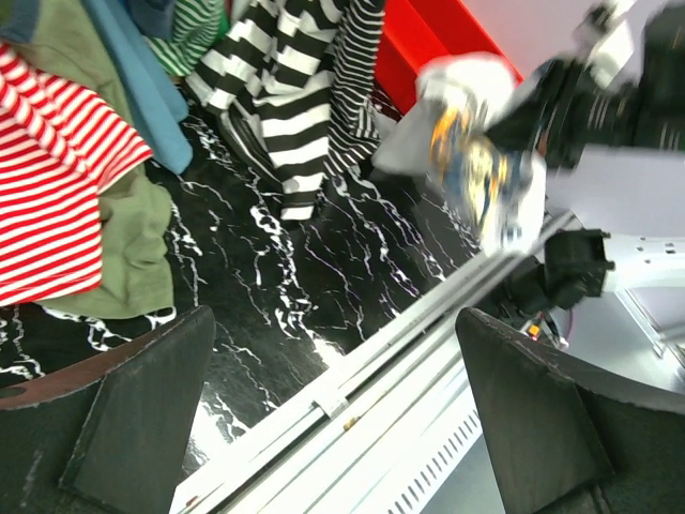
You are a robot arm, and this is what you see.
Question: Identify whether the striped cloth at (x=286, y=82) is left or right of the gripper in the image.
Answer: Left

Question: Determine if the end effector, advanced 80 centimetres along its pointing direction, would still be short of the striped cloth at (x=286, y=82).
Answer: No

